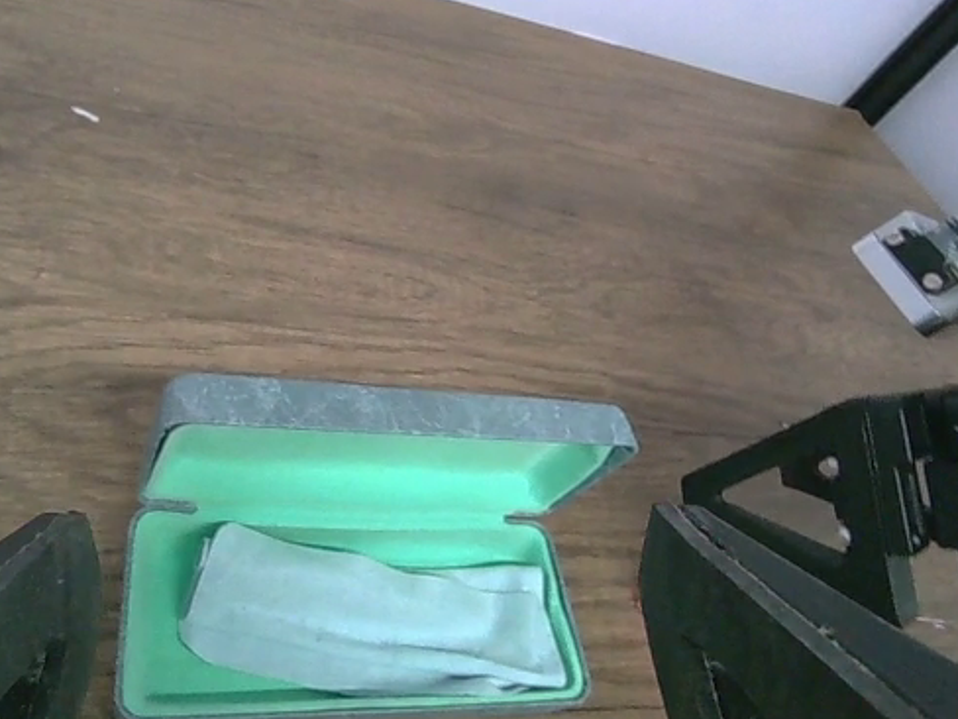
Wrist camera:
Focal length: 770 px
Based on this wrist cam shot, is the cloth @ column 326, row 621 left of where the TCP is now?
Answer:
yep
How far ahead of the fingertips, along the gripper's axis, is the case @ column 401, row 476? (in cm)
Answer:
15.9cm
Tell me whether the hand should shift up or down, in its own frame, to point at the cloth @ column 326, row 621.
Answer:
down
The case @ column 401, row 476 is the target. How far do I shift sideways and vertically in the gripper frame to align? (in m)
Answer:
0.012m right, then 0.118m down
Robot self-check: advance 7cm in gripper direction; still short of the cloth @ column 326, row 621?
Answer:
yep
